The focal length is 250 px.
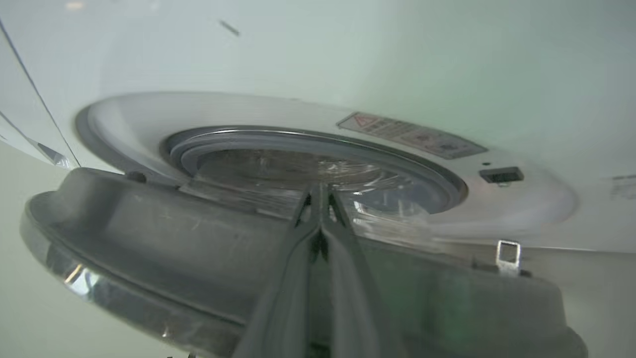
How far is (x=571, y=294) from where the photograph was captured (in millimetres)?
439

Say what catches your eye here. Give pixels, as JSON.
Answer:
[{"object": "grey gasket", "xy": [318, 141]}, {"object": "washing machine", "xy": [298, 60]}, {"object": "door latch hook", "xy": [507, 255]}]

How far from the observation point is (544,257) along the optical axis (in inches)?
18.87

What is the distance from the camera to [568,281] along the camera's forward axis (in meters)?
0.447
